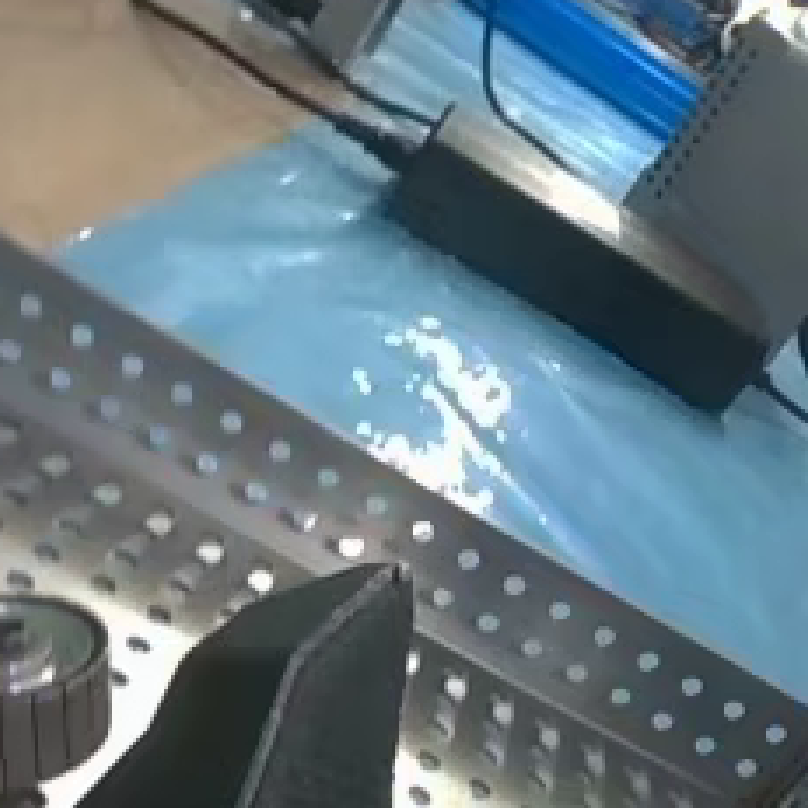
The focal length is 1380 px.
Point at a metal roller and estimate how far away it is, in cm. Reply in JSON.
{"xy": [8, 697], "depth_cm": 23.7}
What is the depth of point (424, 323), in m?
0.583
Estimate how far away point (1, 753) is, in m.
0.240
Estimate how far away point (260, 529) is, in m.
0.365
